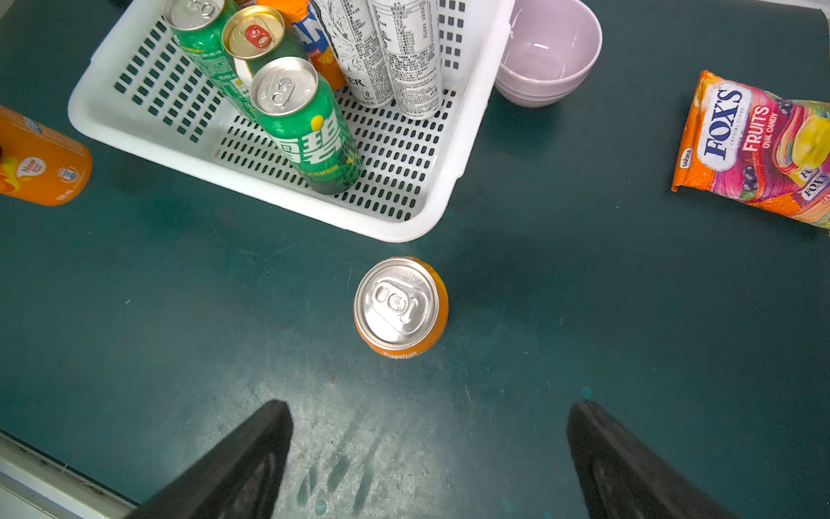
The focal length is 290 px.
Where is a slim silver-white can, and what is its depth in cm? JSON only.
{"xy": [404, 18], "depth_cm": 23.4}
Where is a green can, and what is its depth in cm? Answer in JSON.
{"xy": [298, 110], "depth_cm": 22.4}
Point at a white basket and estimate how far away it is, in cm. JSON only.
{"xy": [145, 103], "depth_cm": 29.7}
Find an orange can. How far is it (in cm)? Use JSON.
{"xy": [315, 46], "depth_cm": 30.5}
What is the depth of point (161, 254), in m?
0.34
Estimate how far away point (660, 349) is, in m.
0.28
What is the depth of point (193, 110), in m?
0.34
